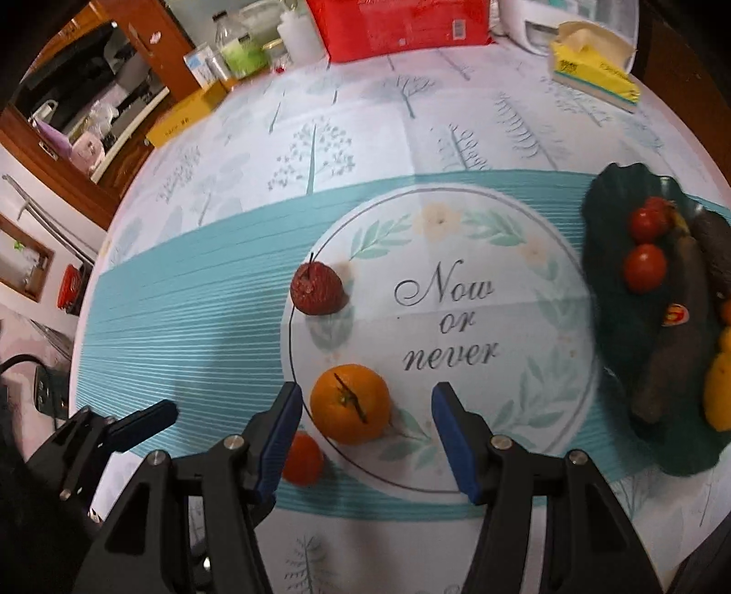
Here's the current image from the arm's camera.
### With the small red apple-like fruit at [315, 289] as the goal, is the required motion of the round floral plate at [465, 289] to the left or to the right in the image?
left

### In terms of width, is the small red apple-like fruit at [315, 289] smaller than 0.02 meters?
no

